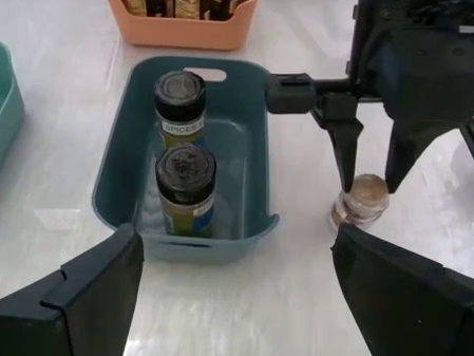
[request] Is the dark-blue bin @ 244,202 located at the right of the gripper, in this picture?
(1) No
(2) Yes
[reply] (2)
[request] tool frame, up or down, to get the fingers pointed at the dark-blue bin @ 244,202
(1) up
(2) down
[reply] (2)
